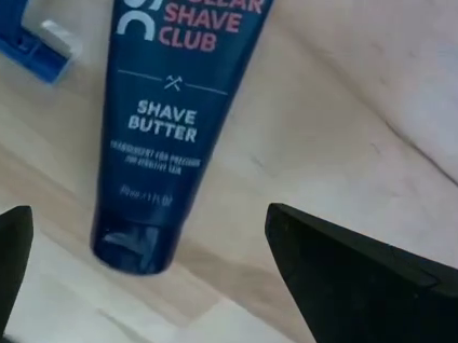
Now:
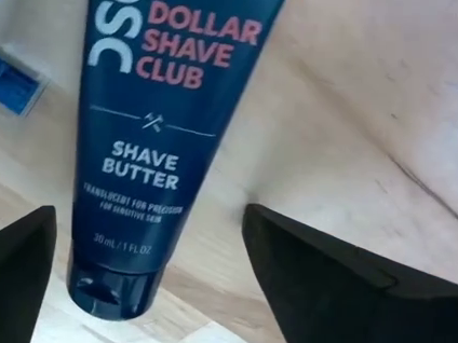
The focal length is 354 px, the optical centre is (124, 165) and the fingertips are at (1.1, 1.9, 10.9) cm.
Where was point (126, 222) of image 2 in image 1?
[150, 174]
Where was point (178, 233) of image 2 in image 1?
[196, 188]
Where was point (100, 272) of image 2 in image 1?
[125, 226]
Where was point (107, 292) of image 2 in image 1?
[131, 246]
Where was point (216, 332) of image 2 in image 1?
[230, 311]
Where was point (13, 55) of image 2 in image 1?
[49, 31]
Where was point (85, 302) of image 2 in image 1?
[112, 257]
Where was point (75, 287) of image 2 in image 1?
[100, 243]
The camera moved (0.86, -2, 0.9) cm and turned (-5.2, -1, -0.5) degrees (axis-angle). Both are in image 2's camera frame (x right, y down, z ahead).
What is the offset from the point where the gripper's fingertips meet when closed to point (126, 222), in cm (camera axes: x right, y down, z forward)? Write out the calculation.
Match in image 1: (150, 174)
Lens distortion: small
With the camera's turn undone = (150, 174) rotated by (5.2, 1, 0.5) degrees = (156, 142)
Disparity in y = 142 - 222 = -80 px
Pixels from centre = 142 - 165 = -23 px
Depth = (focal length * move down - pixels from centre * move ahead) / disparity = (354 * (-2) - (-23) * 0.9) / (-80) = (-708 - (-20.7)) / (-80) = -687.3 / (-80) = 8.6 cm
Right of the camera = (x - centre x) * depth / focal length = (126 - 124) * 8.6 / 354 = 0.0 cm
Down from the camera = (y - centre y) * depth / focal length = (222 - 165) * 8.6 / 354 = 1.4 cm
From the fingertips = (right, down, depth) - fingertips = (0.0, 1.4, 8.6) - (1.1, 1.9, 10.9) = (-1.1, -0.5, -2.3) cm
Between the fingers? maybe
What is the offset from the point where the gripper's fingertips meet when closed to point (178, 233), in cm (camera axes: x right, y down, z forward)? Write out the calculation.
Match in image 1: (196, 188)
Lens distortion: small
With the camera's turn undone = (196, 188) rotated by (5.2, 1, 0.5) degrees = (202, 157)
Disparity in y = 157 - 233 = -76 px
Pixels from centre = 157 - 165 = -8 px
Depth = (focal length * move down - pixels from centre * move ahead) / disparity = (354 * (-2) - (-8) * 0.9) / (-76) = (-708 - (-7.2)) / (-76) = -700.8 / (-76) = 9.2 cm
Right of the camera = (x - centre x) * depth / focal length = (178 - 124) * 9.2 / 354 = 1.4 cm
Down from the camera = (y - centre y) * depth / focal length = (233 - 165) * 9.2 / 354 = 1.8 cm
From the fingertips = (right, down, depth) - fingertips = (1.4, 1.8, 9.2) - (1.1, 1.9, 10.9) = (0.3, -0.1, -1.7) cm
Between the fingers? yes
